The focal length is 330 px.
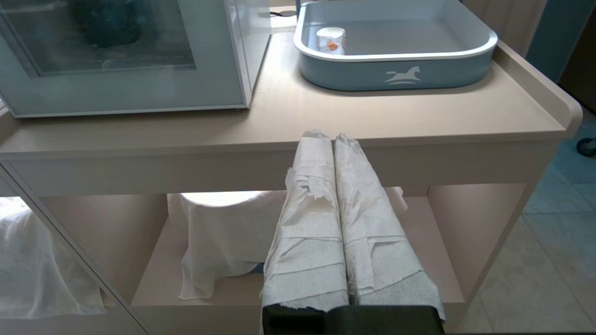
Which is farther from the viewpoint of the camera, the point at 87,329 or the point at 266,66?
the point at 87,329

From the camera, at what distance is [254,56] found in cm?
56.3

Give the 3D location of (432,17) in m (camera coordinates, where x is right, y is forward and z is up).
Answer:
(0.313, 0.766, 0.351)

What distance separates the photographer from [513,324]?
1088mm

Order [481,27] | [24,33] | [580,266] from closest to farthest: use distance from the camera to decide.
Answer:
1. [24,33]
2. [481,27]
3. [580,266]

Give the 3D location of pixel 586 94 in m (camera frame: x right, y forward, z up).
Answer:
(1.698, 1.913, 0.432)

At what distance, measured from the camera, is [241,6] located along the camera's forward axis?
1.549ft

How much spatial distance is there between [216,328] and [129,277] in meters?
0.258

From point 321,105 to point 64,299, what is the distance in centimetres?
79.6

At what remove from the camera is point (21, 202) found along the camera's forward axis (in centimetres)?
81.7

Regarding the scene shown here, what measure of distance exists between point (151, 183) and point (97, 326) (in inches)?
24.20

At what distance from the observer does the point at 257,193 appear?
72.4cm

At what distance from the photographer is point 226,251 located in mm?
780

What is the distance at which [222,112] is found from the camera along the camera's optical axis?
0.523m

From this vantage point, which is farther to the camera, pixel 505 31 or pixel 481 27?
pixel 505 31

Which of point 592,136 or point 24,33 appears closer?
point 24,33

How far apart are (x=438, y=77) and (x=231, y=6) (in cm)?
32.9

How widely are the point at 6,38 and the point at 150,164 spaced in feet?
0.802

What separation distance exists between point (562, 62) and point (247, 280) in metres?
1.962

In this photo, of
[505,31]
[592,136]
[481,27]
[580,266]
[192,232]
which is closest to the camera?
[481,27]

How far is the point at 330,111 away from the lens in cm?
50.6

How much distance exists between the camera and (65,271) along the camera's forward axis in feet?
2.621

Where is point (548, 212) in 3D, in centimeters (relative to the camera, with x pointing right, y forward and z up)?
(107.7, 139.9, -19.3)
